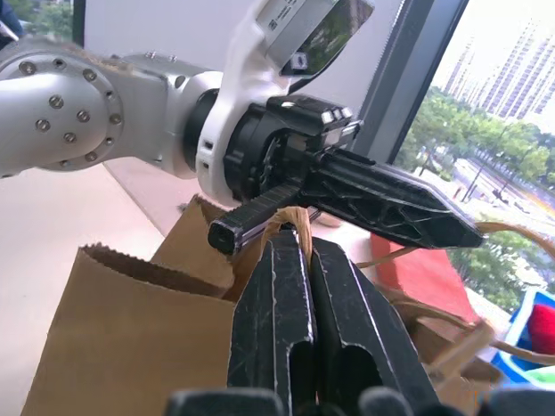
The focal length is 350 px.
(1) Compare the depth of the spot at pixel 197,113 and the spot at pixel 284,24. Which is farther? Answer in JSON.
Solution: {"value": "spot at pixel 197,113"}
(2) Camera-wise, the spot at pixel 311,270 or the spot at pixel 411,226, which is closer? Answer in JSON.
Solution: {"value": "spot at pixel 311,270"}
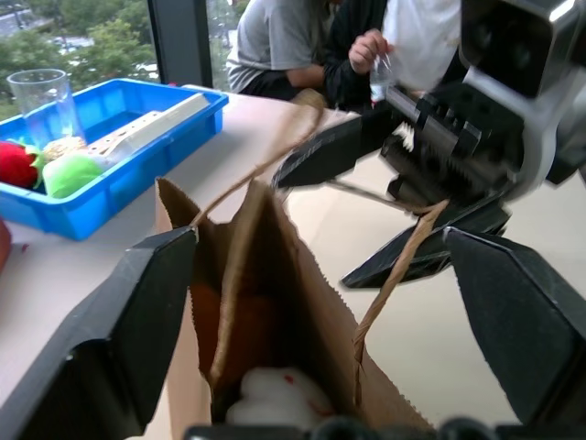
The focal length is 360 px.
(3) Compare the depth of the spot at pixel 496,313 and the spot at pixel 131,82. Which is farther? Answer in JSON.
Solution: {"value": "spot at pixel 131,82"}
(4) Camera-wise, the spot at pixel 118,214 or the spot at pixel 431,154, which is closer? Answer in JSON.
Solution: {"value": "spot at pixel 431,154"}
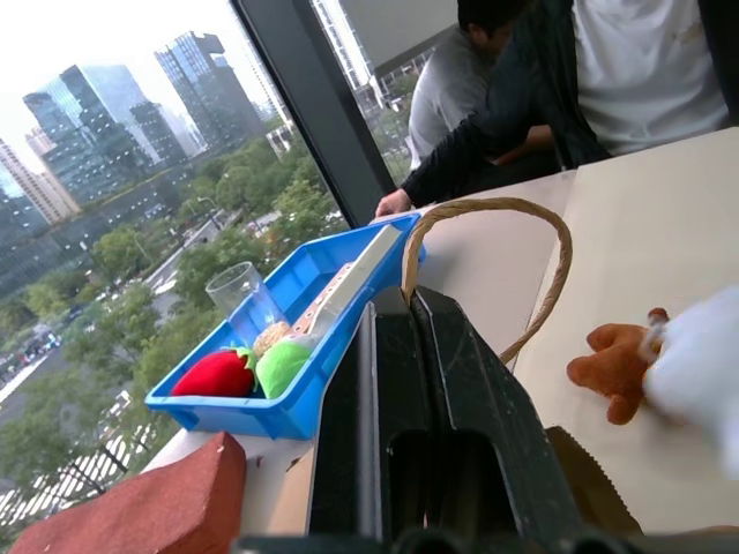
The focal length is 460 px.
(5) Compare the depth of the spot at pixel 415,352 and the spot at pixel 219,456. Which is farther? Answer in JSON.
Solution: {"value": "spot at pixel 219,456"}
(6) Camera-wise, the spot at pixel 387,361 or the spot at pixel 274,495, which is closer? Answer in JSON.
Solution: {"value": "spot at pixel 387,361"}
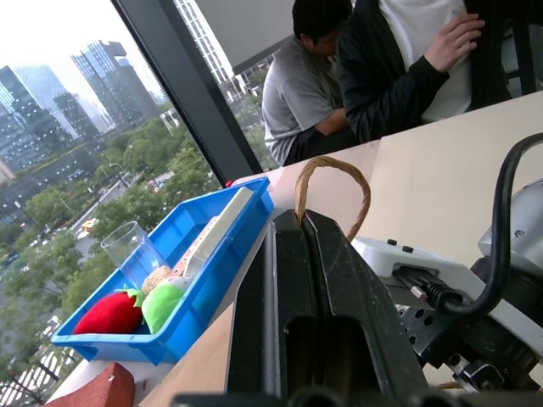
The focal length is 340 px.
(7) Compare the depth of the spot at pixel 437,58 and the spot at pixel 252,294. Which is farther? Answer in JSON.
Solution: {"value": "spot at pixel 437,58"}
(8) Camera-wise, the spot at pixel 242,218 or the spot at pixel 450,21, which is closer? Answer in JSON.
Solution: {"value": "spot at pixel 242,218"}
